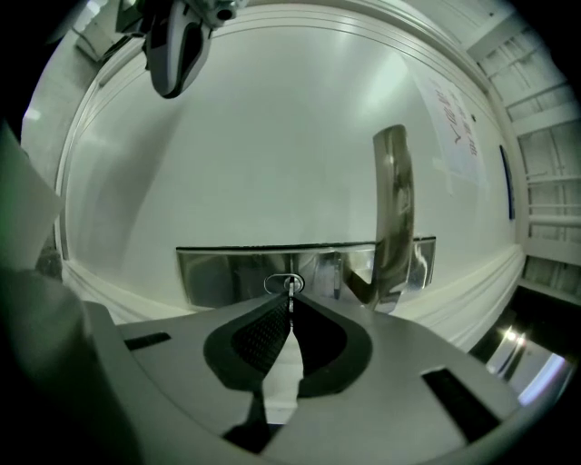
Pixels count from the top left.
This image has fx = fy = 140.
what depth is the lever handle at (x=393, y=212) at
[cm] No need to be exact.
About 7 centimetres

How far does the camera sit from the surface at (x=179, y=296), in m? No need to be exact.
About 0.14 metres

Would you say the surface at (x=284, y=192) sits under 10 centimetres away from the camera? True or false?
False

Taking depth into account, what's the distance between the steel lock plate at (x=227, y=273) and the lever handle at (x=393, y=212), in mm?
About 156 millimetres

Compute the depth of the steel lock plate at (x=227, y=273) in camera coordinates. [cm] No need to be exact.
About 13 centimetres

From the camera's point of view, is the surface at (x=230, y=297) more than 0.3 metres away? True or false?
False

